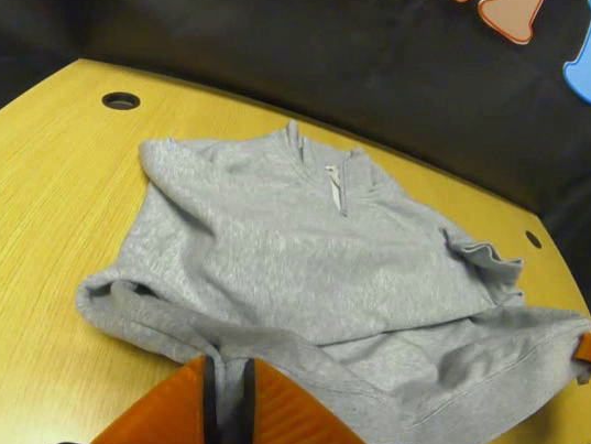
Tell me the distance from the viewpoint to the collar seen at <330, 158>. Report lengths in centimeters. 47.7
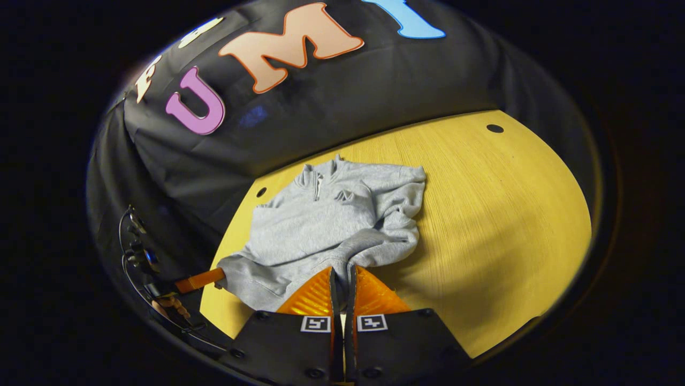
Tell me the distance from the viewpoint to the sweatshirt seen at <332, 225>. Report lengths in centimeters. 30.0
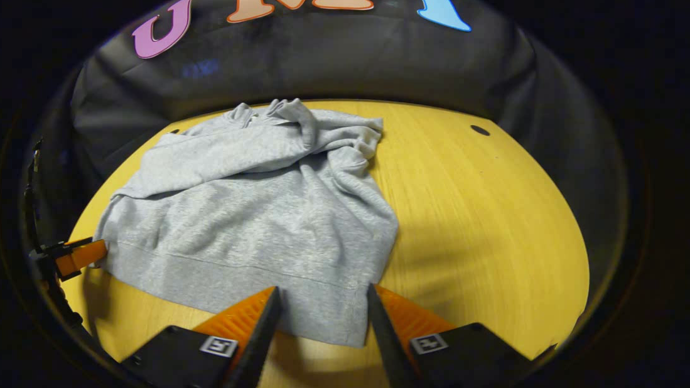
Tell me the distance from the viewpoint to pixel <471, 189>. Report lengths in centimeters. 24.4
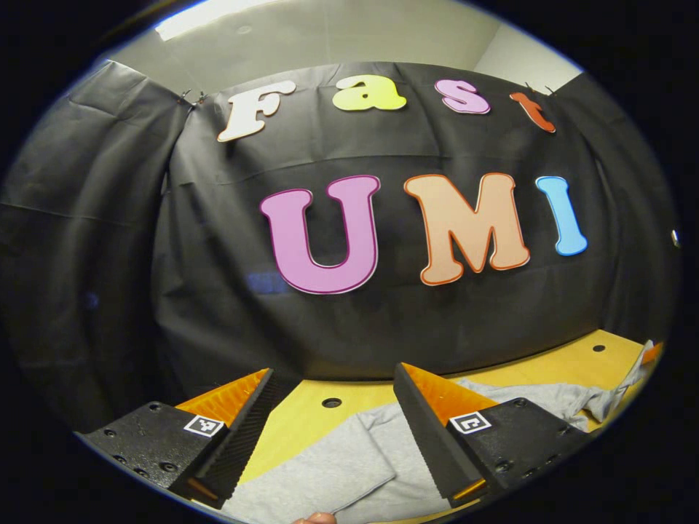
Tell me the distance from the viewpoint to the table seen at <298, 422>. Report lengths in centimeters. 40.7
